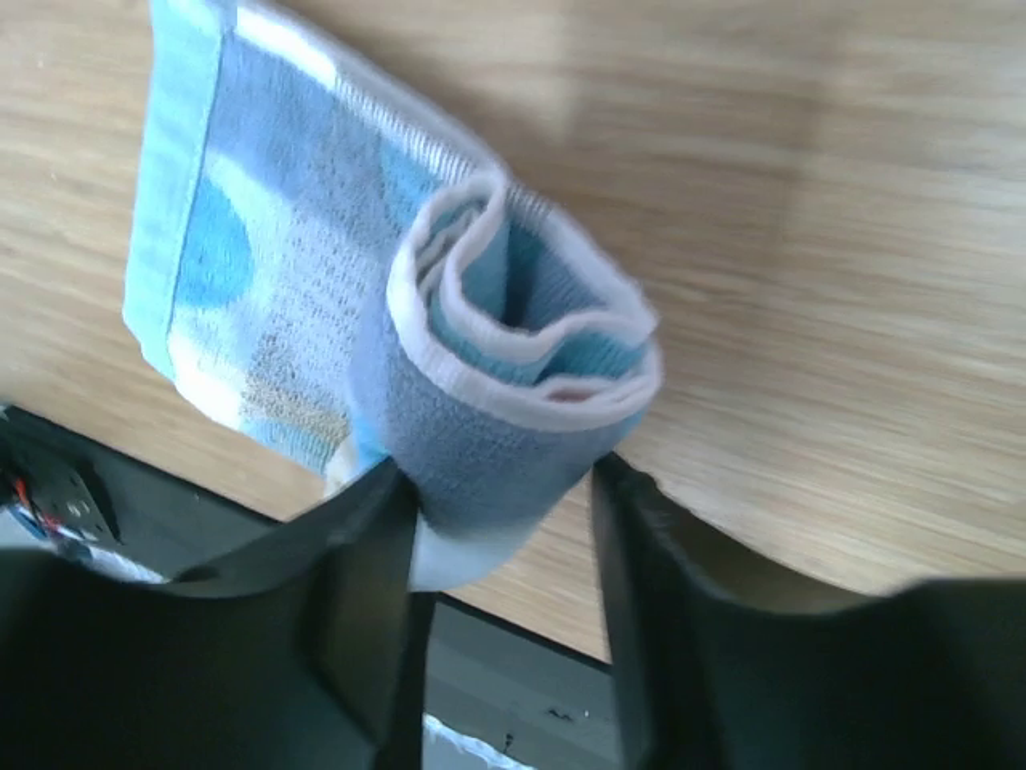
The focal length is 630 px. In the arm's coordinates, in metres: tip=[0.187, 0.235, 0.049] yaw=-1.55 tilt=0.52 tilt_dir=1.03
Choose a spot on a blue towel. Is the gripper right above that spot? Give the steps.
Blue towel: pixel (350, 287)
Going straight down, the gripper lands at: (503, 460)
Gap right in the image ≈ -0.054 m
Gap up in the image ≈ 0.026 m
Image right, in the arm's axes = (cos(yaw), sin(yaw)) = (cos(-1.55), sin(-1.55)) = (0.021, -1.000)
Image up, in the arm's axes = (-sin(yaw), cos(yaw)) = (1.000, 0.021)
Move = gap right * image right + gap up * image up = -0.054 * (0.021, -1.000) + 0.026 * (1.000, 0.021) = (0.025, 0.055) m
Target = tip + move = (0.187, 0.235) + (0.025, 0.055) = (0.212, 0.290) m
Length of the move = sqrt(0.025^2 + 0.055^2) = 0.060 m
Lined up (within 0.02 m)? 0.060 >= 0.02, so no
